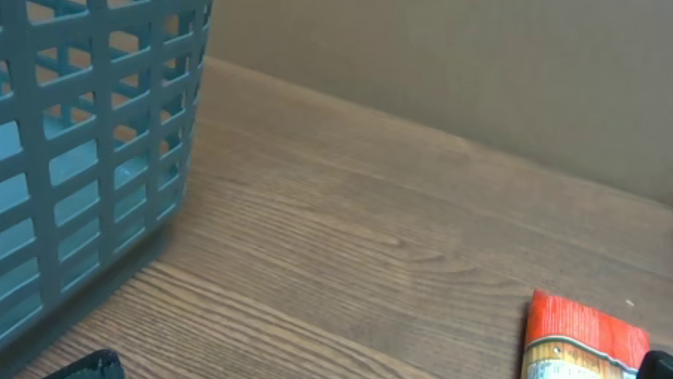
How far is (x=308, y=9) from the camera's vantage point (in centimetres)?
62.0

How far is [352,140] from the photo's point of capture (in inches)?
21.69

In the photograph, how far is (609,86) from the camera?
51.9cm

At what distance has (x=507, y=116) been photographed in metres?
0.579

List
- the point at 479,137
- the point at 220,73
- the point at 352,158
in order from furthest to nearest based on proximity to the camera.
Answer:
the point at 220,73 > the point at 479,137 > the point at 352,158

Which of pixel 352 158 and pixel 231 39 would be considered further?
pixel 231 39

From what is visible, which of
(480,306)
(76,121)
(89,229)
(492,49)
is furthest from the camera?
(492,49)

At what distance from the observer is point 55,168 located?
0.225 m

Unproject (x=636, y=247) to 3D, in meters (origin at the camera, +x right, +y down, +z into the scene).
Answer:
(0.299, 0.057, 0.455)

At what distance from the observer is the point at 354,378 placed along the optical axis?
0.285 meters

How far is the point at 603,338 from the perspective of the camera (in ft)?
0.974

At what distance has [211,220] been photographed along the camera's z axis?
0.390m

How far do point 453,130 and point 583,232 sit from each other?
0.212 metres

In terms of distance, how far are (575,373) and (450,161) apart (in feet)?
1.014

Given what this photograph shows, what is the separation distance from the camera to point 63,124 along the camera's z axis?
224 mm

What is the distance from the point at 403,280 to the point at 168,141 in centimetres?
19.3

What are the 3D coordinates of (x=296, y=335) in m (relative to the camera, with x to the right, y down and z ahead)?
(-0.025, 0.093, 0.307)

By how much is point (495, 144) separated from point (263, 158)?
29.7 cm

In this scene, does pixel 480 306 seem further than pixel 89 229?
Yes

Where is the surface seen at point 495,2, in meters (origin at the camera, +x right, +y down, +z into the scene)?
(0.177, -0.208, 0.531)

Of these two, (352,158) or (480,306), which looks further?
(352,158)

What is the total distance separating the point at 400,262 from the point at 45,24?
11.04 inches

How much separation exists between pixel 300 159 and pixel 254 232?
0.127m
